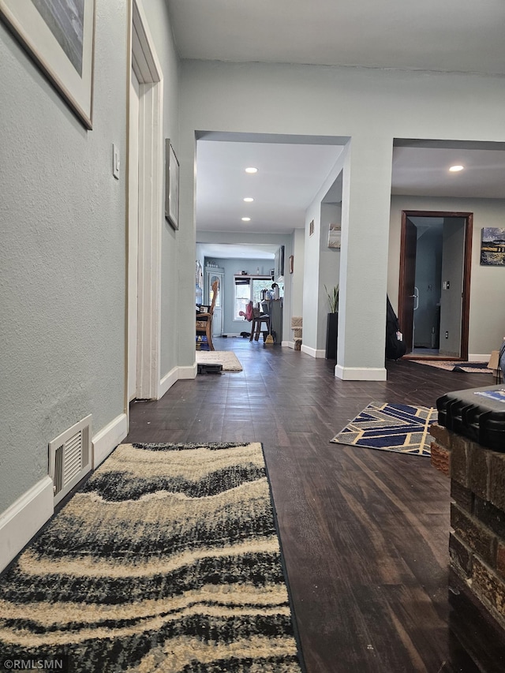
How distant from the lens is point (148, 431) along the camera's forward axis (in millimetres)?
1926

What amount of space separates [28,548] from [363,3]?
11.3 ft

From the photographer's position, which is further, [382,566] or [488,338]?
[488,338]

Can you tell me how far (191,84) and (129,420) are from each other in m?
2.87

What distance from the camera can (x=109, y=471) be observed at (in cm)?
140

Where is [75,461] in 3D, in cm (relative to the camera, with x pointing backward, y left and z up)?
(-127, 52, -37)

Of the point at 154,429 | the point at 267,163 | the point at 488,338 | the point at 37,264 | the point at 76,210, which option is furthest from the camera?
the point at 488,338

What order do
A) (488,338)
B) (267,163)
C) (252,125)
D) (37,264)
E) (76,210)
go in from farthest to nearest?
1. (488,338)
2. (267,163)
3. (252,125)
4. (76,210)
5. (37,264)

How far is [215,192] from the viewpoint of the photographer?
6.34 meters

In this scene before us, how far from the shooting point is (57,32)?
1093 mm

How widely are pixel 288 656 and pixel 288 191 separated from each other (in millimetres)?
6128

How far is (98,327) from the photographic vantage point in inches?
58.7

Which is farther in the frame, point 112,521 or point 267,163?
point 267,163

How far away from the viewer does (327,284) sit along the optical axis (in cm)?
592

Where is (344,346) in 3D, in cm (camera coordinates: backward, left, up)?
(-382, -82, -9)

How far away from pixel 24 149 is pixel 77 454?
840mm

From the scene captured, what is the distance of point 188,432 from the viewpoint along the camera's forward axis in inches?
75.5

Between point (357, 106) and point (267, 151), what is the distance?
130 cm

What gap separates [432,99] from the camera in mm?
3635

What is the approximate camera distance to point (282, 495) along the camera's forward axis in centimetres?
126

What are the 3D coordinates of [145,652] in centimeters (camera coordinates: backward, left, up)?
(-64, 16, -47)

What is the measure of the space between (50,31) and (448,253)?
7208 millimetres

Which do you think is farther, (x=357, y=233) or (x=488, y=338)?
(x=488, y=338)
